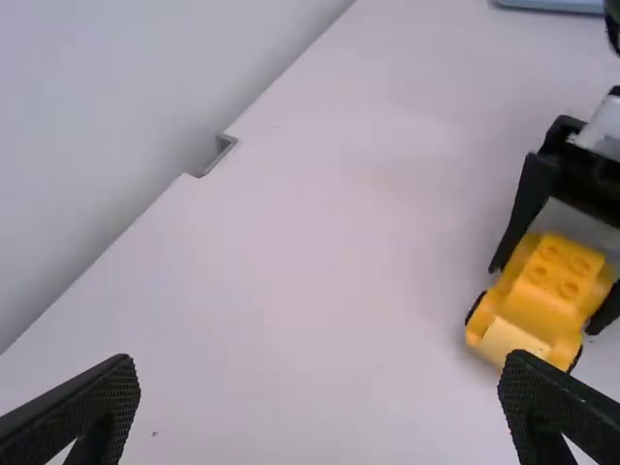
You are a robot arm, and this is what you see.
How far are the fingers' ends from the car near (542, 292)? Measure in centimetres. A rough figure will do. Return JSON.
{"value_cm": 17}
